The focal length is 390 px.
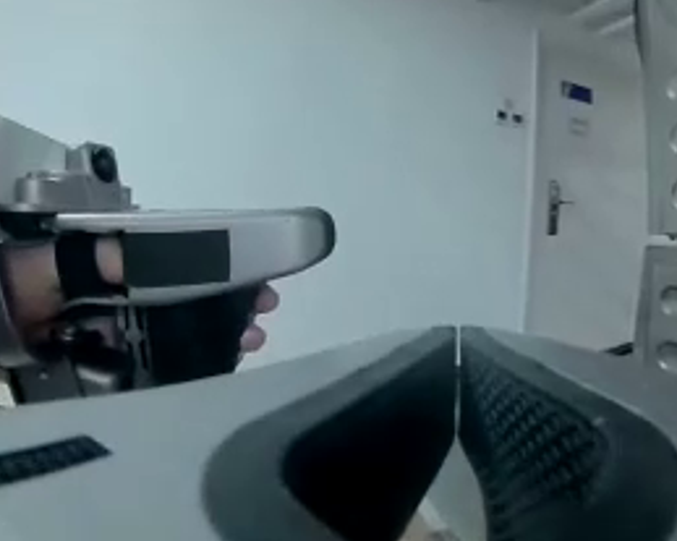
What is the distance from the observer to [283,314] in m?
1.878

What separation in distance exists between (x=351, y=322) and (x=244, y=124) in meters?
1.012

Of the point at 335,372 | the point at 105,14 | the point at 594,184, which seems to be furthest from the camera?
the point at 594,184

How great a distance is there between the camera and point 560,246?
6.900ft

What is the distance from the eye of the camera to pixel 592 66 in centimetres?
198.0

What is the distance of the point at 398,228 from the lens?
1910 millimetres

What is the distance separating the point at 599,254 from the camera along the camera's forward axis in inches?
85.28

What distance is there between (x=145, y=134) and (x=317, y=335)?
114.3 cm

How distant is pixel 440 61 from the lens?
1.817m

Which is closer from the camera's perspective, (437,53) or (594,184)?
(437,53)

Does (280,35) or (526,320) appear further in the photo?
(526,320)

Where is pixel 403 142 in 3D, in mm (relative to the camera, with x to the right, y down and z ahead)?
(300, -611, 1851)

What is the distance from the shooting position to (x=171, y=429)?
2.77 inches

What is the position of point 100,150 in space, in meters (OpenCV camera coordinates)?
(-0.124, -0.052, 0.195)

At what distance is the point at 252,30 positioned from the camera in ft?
5.406

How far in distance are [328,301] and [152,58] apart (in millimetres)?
1325

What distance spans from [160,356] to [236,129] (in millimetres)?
1714

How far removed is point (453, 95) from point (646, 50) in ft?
4.892

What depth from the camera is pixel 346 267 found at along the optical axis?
1894mm

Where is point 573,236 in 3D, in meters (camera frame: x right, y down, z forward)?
(1.379, -0.135, 2.111)

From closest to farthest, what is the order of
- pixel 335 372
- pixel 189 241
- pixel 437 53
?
pixel 335 372 → pixel 189 241 → pixel 437 53

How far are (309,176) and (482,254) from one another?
967 mm

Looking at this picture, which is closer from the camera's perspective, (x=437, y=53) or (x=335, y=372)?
(x=335, y=372)
